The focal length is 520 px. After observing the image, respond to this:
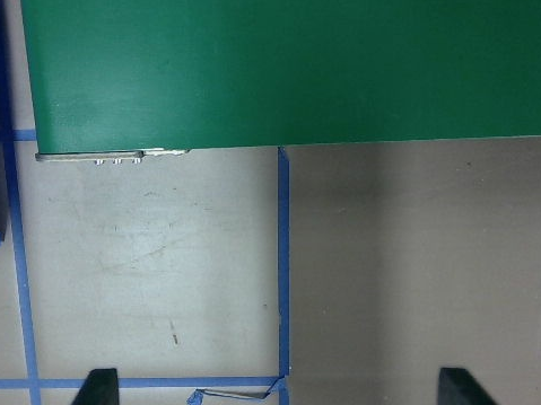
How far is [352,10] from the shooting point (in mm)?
368

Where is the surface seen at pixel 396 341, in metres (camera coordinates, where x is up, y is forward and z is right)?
(-0.130, 0.500, 0.118)

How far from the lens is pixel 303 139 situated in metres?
0.383

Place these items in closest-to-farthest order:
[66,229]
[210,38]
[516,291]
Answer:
[210,38] → [66,229] → [516,291]

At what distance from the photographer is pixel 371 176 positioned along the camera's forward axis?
464 mm

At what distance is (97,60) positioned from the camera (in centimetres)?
36.7

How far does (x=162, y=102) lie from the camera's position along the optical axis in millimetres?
375

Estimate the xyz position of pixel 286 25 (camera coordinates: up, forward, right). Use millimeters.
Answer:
(125, 368, 11)

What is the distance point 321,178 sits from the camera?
463 mm

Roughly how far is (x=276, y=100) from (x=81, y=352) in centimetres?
30.3

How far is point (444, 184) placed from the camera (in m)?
0.469

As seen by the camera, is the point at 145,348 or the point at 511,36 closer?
the point at 511,36

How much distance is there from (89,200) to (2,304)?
132 mm

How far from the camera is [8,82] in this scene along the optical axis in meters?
0.432

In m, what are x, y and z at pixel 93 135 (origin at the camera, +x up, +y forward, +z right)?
(0.049, 0.377, -0.130)

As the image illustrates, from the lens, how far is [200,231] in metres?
0.469

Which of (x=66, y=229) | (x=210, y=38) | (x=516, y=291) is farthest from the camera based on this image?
(x=516, y=291)

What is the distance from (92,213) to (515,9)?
1.220 feet

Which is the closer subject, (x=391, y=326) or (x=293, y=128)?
(x=293, y=128)

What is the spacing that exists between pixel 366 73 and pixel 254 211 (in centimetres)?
15.8

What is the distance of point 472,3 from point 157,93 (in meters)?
0.231

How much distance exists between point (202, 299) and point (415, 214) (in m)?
0.206

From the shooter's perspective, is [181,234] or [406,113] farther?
[181,234]
